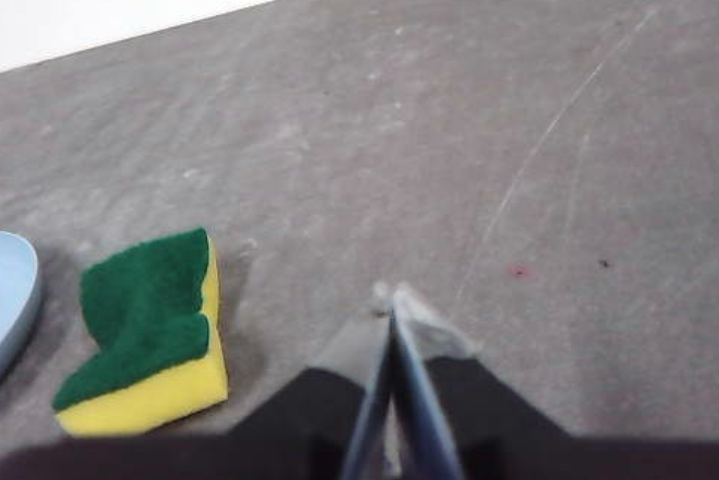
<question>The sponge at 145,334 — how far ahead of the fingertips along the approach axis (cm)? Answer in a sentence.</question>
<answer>The sponge at 145,334 lies ahead of the gripper tips, along the gripper axis, by 13.1cm.</answer>
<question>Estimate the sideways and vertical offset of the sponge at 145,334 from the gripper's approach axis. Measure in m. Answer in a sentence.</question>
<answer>The sideways and vertical offset from the gripper's axis to the sponge at 145,334 is 0.107m left and 0.096m down.</answer>
